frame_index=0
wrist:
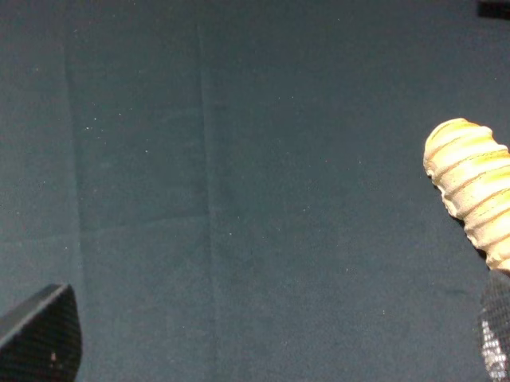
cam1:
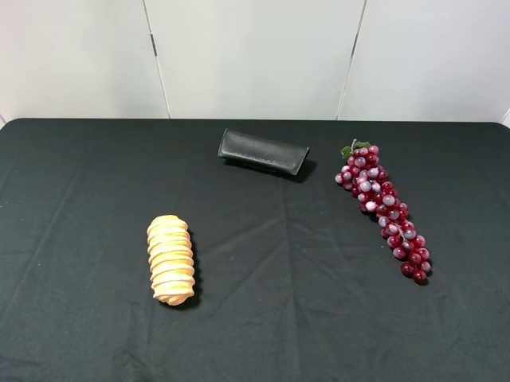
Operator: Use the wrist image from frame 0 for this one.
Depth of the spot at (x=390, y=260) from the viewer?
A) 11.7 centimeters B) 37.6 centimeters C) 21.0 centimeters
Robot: B)
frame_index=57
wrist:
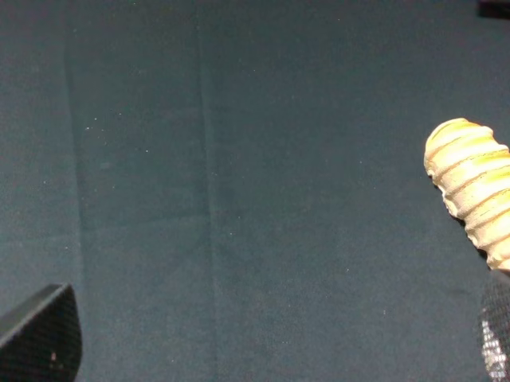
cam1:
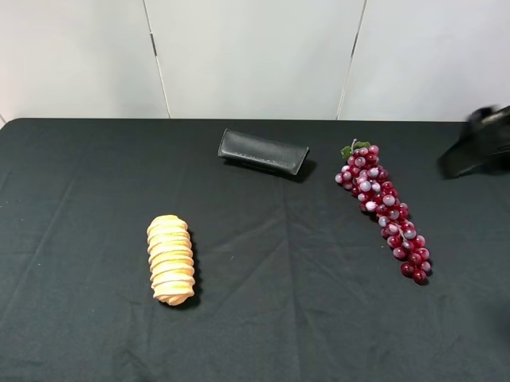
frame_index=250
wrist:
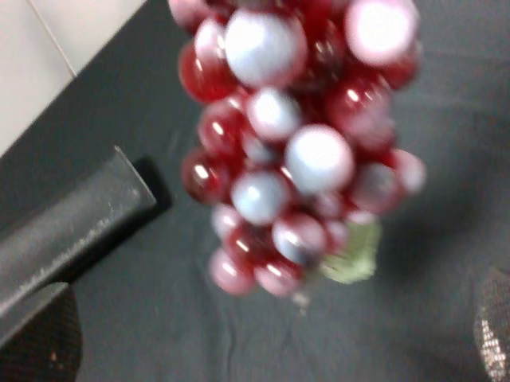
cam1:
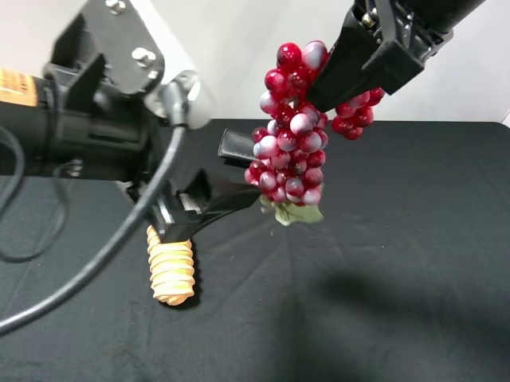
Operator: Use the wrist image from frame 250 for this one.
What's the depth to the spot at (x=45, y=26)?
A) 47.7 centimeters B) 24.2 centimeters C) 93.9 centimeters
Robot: A)
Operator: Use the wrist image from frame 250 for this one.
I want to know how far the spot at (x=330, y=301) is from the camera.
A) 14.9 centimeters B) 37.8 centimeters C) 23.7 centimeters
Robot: B)
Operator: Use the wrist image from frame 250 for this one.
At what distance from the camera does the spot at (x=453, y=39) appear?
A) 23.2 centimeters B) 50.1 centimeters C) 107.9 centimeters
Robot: B)
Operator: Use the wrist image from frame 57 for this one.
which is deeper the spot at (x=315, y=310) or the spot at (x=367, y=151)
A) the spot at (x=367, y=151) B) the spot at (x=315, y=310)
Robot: A)
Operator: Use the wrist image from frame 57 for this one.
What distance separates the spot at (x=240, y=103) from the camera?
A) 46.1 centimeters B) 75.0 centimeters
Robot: A)
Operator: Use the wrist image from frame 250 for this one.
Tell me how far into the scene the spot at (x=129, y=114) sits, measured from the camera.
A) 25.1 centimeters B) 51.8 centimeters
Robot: B)
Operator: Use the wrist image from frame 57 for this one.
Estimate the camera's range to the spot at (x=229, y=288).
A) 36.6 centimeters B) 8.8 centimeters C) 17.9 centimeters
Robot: A)
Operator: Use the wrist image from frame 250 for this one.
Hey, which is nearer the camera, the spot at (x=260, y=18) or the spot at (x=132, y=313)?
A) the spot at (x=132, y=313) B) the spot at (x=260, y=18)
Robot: B)
